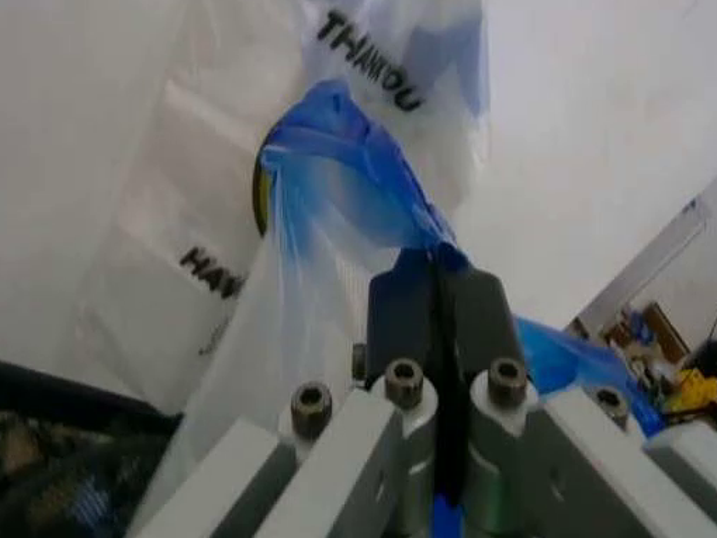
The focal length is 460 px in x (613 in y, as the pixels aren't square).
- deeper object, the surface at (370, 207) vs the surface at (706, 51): the surface at (706, 51)
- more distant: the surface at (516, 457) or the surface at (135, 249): the surface at (135, 249)
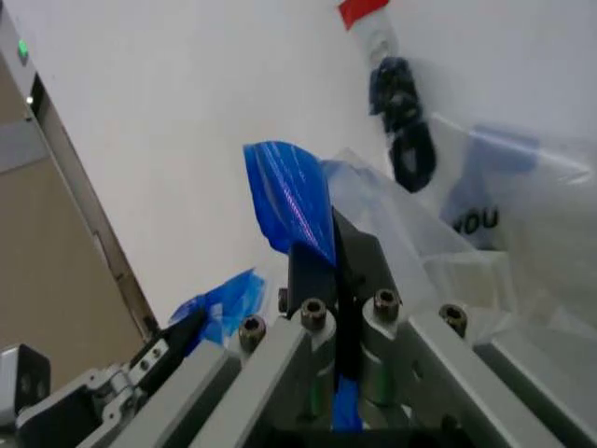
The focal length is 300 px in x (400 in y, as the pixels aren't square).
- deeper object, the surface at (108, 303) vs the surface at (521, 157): the surface at (108, 303)
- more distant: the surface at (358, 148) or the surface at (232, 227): the surface at (232, 227)
